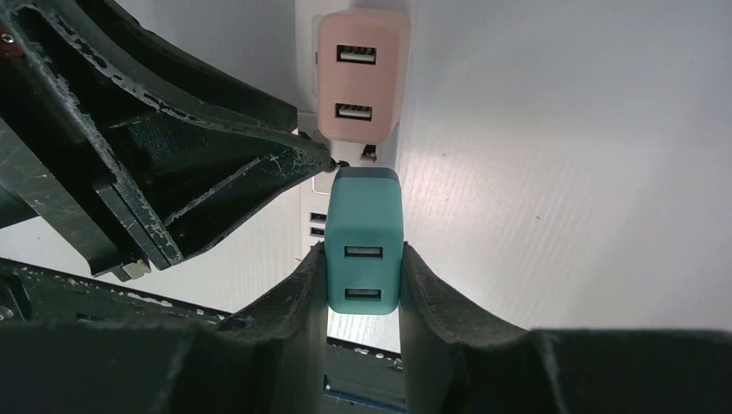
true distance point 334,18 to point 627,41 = 13.8 cm
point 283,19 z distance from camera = 18.3 cm
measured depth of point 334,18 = 11.1 cm
